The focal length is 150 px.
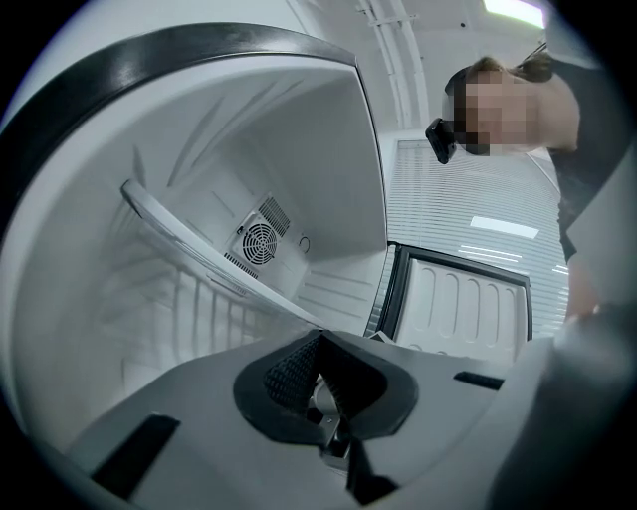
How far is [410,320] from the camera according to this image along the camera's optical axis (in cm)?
27.3

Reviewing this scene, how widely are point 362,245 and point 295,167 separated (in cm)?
24.1

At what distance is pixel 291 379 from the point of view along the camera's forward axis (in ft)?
0.232

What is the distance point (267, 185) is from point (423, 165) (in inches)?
36.55

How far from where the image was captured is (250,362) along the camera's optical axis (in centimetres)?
6.1

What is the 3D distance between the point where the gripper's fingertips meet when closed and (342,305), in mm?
238

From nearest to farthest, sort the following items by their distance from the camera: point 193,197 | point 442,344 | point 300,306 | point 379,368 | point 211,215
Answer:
point 379,368, point 193,197, point 211,215, point 442,344, point 300,306

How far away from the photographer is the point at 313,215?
348 mm

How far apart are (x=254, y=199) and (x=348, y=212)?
191 mm

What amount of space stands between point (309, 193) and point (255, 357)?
0.957ft

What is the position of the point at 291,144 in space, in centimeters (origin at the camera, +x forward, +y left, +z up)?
(21.3, 4.4, 18.4)

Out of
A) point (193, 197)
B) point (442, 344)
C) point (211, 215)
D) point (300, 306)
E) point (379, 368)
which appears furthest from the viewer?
point (300, 306)

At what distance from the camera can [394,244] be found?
37.4cm

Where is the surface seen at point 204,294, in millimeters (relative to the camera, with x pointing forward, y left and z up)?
(211, 188, -63)

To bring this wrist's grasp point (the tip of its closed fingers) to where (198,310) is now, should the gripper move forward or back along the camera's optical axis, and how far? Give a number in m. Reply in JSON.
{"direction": "forward", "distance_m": 0.093}

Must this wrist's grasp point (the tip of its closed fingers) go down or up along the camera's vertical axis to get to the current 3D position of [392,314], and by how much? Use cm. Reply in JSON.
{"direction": "down", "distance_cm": 6.7}

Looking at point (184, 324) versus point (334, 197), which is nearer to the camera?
point (184, 324)

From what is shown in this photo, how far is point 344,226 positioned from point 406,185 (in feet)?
1.863

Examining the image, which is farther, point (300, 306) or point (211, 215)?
point (300, 306)

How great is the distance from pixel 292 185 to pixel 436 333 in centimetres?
42.8

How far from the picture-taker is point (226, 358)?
6.1 cm

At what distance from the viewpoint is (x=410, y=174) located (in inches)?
27.28

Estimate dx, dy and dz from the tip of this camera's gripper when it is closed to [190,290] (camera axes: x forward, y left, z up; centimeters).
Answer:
(8.1, 20.7, 0.0)

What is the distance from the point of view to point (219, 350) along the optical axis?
233 mm

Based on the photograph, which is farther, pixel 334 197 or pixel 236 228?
pixel 334 197

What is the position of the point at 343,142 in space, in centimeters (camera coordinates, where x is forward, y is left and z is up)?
(18.9, -3.8, 16.6)

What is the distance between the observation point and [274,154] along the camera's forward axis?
0.795ft
